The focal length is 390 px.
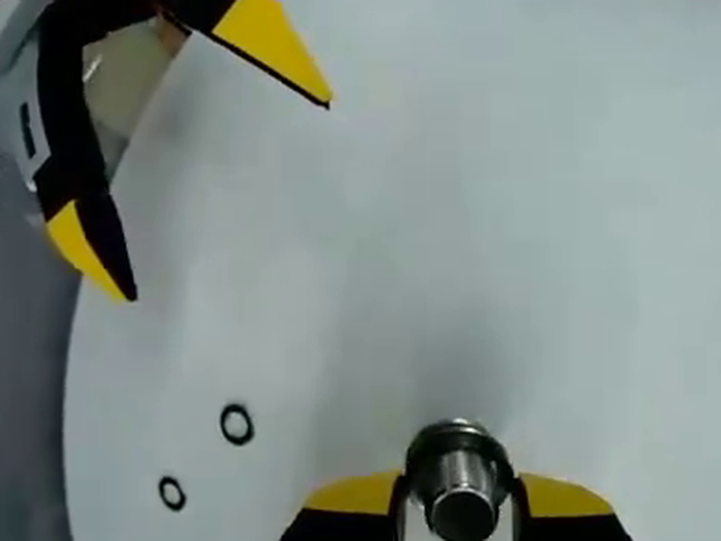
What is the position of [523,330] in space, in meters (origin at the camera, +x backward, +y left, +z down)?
(-0.146, -0.065, 0.024)

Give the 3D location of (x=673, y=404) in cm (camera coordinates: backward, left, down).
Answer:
(-12.4, -13.4, 5.8)

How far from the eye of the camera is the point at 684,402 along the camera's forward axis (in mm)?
122

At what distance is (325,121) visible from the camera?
188mm

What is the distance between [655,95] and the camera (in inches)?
6.22

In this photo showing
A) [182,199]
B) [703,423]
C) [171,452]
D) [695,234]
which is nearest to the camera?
[703,423]

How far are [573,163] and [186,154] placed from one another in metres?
0.204

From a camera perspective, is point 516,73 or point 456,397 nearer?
point 456,397

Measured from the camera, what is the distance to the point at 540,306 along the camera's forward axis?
0.147m

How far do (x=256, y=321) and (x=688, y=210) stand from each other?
0.212 m

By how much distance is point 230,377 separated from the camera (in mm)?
168

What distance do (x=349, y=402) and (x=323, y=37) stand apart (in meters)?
0.199

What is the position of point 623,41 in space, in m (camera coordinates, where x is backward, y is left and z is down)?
(-0.170, -0.148, -0.147)

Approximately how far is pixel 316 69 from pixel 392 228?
0.255 feet

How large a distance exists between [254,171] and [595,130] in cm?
17.0

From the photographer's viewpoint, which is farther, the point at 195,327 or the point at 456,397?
the point at 195,327

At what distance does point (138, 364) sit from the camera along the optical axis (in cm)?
18.1

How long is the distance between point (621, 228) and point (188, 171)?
0.727ft

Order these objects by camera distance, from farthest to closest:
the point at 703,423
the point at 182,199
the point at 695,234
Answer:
the point at 182,199, the point at 695,234, the point at 703,423

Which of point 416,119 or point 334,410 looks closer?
point 334,410

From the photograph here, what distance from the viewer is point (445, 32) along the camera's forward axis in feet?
0.624

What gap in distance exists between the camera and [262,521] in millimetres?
150

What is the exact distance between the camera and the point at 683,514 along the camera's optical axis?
0.109 meters
